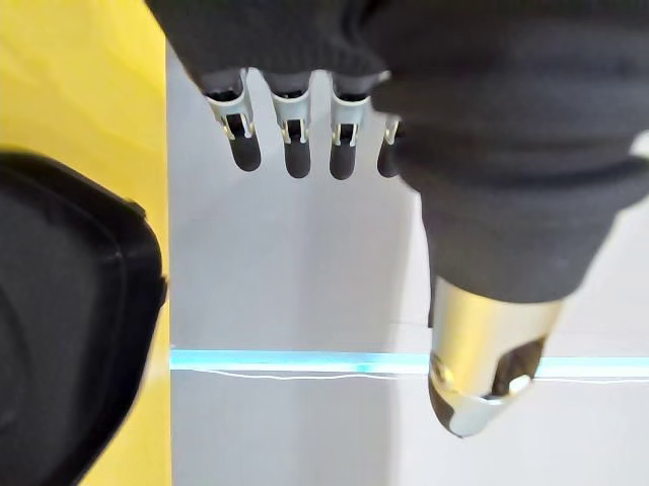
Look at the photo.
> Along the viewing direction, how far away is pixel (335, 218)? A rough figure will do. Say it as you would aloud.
fifty-eight centimetres
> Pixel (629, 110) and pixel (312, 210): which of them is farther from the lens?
pixel (312, 210)
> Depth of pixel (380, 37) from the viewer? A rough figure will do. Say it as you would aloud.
six centimetres
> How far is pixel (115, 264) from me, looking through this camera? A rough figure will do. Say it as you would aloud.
eighteen centimetres
